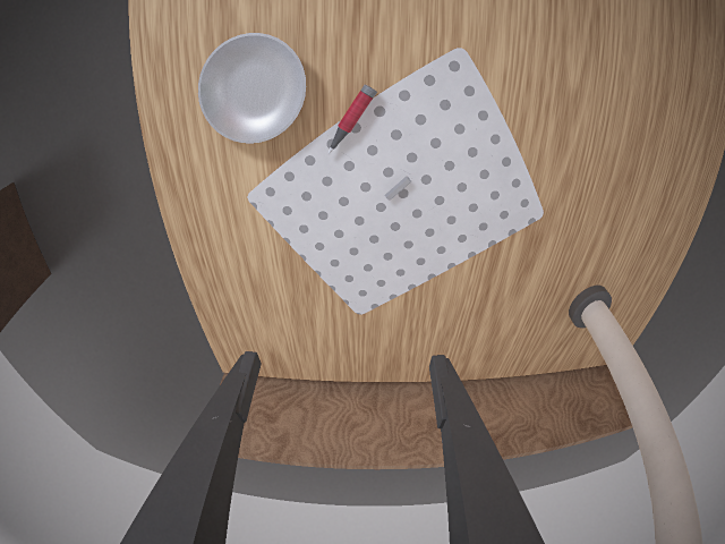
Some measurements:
(1) Which one is more in the foreground, the marker at pixel [352, 115] or point [164, 319]?
Solution: The nearer one is the marker at pixel [352, 115].
(2) How far does the camera sit from point [73, 243]?
Solution: It's 112.5 centimeters away.
(3) Which one's nearer, the bowl at pixel [252, 87] or point [634, 266]?
Solution: The bowl at pixel [252, 87], I think.
(4) Quick one: depth of point [199, 357]?
Solution: I'd say 156.0 centimeters.
(5) I need to know if point [349, 60] is closer than 20 centimeters to the camera. Write 1 for yes and 0 for no.
Solution: 0
(6) Any idea how far point [164, 319] is from the marker at pixel [352, 115]?
Solution: About 152.3 centimeters, straight-line.
(7) How much distance lies between the bowl at pixel [252, 87] and point [406, 135], point to point?
Solution: Looks like 18.5 centimeters.
(8) Tell me the distance from the viewpoint to point [518, 16].
Solution: Somewhere near 24.5 centimeters.
